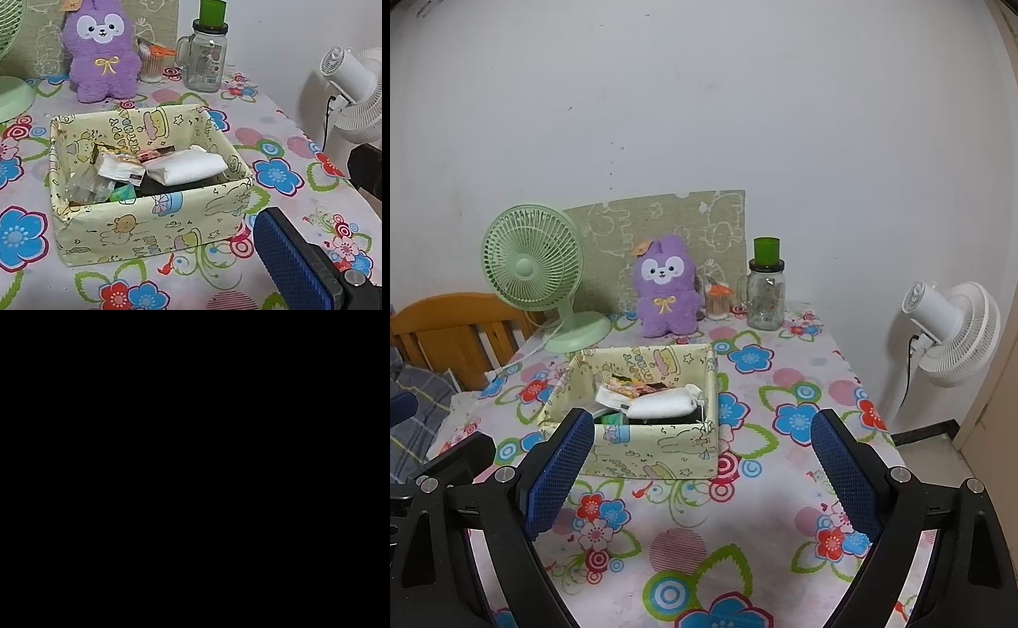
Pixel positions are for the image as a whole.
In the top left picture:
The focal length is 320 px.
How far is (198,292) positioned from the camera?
1.038ft

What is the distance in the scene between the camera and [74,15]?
53.8 cm

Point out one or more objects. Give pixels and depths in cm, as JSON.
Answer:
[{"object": "purple plush rabbit", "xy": [100, 51], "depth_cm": 54.4}, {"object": "pale yellow fabric box", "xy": [150, 220], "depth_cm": 28.7}, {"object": "folded white cloth", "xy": [187, 166], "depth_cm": 32.6}, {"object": "green cap", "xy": [212, 12], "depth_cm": 56.8}]

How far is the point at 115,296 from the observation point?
0.297 meters

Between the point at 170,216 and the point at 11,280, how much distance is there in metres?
0.183

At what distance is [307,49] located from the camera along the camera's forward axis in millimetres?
879

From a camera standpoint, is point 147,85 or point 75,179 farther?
point 147,85

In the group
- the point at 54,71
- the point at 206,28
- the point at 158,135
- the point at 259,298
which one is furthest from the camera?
the point at 54,71

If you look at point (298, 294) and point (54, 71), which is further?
point (54, 71)

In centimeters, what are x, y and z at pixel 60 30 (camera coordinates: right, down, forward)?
(-26.9, -26.3, 59.7)

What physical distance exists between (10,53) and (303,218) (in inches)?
25.29

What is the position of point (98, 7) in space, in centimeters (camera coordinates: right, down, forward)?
(-17.4, -28.8, 55.6)

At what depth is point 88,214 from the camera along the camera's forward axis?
25.5 cm

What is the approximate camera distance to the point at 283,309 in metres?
0.310

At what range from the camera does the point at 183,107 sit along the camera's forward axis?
0.414 m

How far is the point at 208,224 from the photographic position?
1.091 feet

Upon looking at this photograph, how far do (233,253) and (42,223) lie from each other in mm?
228

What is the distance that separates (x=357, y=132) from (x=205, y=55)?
49.4 centimetres
